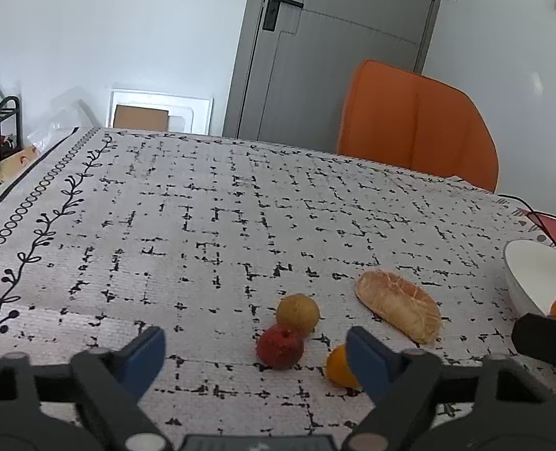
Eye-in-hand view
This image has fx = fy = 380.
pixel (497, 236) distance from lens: 43.4 centimeters
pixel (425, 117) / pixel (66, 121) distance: 133.4 centimeters
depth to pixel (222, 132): 170.6 centimeters
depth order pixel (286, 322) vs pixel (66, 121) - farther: pixel (66, 121)
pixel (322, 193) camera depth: 40.6 centimeters
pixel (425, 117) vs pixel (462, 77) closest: pixel (425, 117)
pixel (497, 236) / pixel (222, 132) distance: 145.0 centimeters
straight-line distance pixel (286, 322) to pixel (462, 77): 156.6 centimeters
